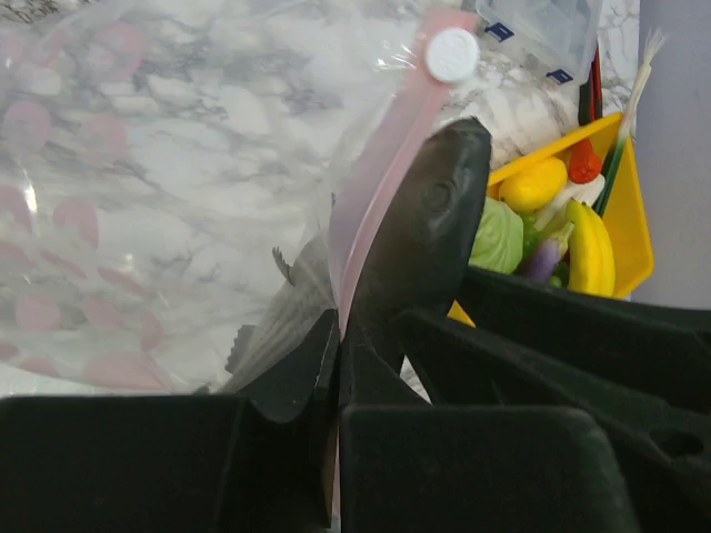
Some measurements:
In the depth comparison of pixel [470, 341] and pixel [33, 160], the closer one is pixel [470, 341].
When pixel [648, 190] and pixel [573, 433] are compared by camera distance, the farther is pixel [648, 190].
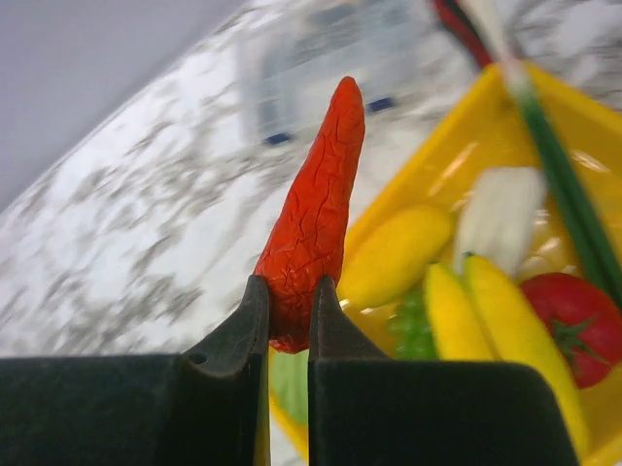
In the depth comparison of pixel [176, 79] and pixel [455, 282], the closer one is pixel [455, 282].
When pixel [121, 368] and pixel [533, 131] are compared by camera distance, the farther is pixel [533, 131].
